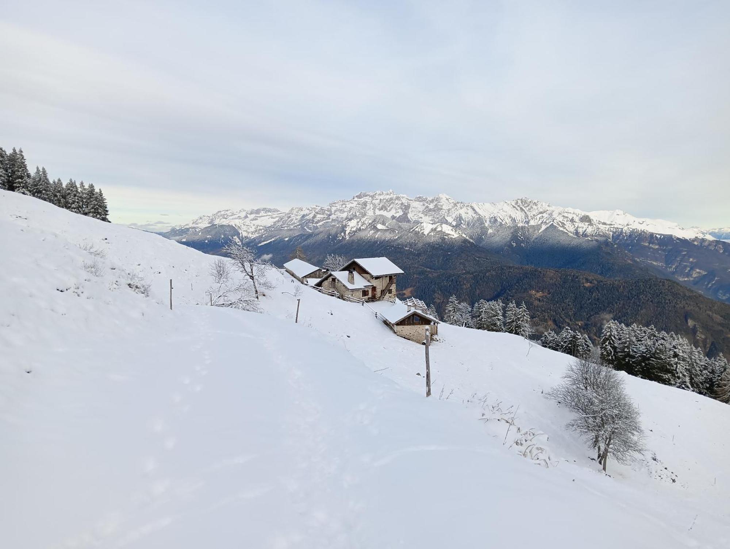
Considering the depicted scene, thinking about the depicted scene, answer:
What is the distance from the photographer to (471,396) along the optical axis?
2089 cm

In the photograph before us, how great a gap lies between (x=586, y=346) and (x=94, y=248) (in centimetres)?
7921

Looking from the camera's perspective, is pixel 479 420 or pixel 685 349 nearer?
pixel 479 420

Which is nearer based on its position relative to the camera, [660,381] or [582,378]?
[582,378]

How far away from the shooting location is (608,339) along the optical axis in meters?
55.3

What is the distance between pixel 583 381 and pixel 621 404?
3399 mm

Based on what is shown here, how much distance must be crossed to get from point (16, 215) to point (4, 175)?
28.6 m

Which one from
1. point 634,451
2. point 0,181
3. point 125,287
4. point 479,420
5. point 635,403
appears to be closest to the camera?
point 479,420

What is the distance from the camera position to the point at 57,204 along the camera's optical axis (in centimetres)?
5400

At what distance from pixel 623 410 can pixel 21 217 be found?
56.9 m

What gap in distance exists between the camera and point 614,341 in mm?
53781

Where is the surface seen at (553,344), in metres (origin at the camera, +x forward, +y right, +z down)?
(64.12, 41.08, 15.32)

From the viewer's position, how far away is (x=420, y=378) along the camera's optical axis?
67.1 ft

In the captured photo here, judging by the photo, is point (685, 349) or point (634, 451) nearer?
point (634, 451)

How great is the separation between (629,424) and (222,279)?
40.6 m

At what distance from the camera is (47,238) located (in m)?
10.9

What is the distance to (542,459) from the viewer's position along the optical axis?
27.3 feet

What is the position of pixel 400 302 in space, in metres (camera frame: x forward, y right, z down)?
(49.34, 5.89, 4.64)

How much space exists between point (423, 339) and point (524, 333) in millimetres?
41735

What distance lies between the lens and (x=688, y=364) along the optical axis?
49.4 m

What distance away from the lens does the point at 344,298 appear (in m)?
48.5

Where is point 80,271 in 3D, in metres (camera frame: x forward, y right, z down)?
(10.23, -9.87, -0.10)

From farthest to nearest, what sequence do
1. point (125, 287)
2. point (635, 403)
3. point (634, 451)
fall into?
1. point (635, 403)
2. point (634, 451)
3. point (125, 287)
